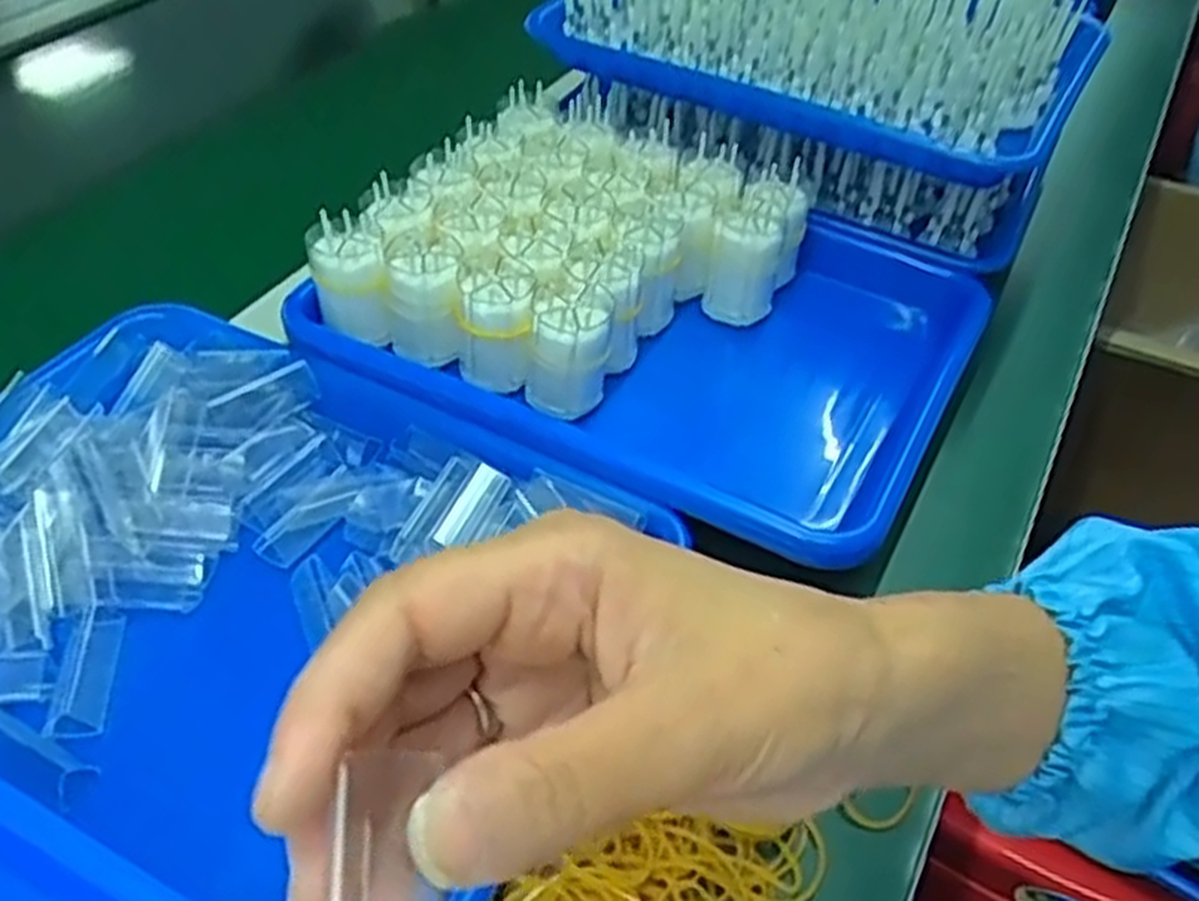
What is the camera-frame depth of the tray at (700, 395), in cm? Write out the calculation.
Edge pixels: (305, 284), (888, 533)
Actual size across the view ≈ 34.9 cm
Size in the image = √((888 - 305)² + (533 - 284)²) = 634 px
Focal length ≈ 1040 px
Distance = focal length · actual size / size in the image = 1040 · 34.9 / 634 = 57.2 cm
